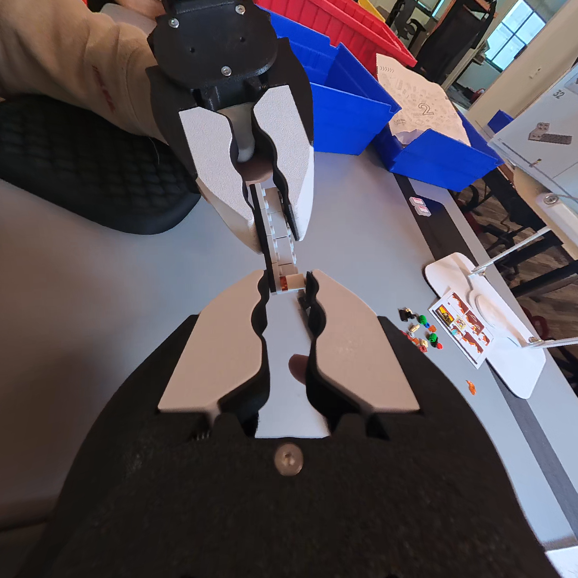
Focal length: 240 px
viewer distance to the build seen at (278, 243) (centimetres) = 14.2
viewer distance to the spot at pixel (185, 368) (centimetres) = 7.3
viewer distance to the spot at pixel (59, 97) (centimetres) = 22.4
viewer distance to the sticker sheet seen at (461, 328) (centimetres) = 35.4
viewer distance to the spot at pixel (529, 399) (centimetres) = 34.2
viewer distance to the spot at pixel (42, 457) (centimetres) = 14.0
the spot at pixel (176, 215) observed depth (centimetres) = 24.4
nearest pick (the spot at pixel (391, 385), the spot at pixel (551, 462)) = spot at pixel (391, 385)
